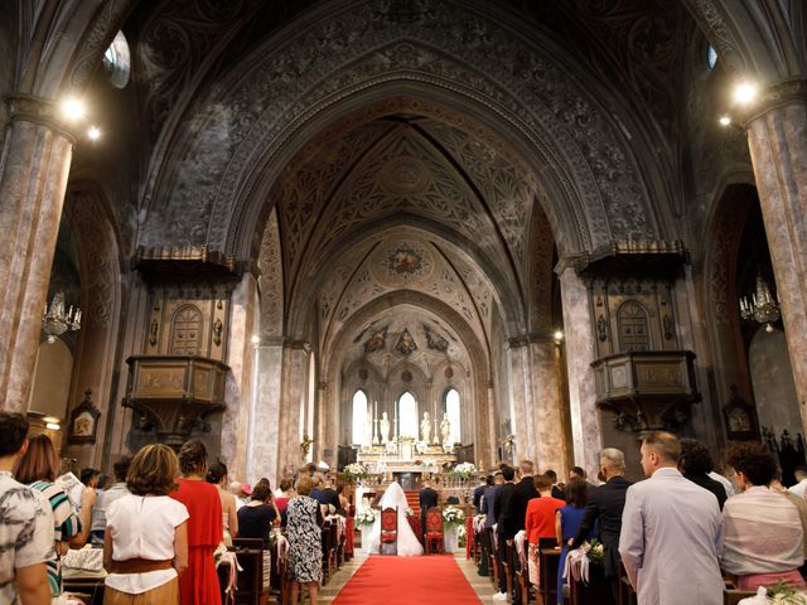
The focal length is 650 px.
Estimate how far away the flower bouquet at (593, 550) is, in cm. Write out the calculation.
Endpoints: (593, 538), (593, 562)
Actual span ≈ 19.5 cm
Apparent span = 562 - 538 = 24 px
Depth = focal length · actual span / apparent span = 650 · 19.5 / 24 = 528.1 cm
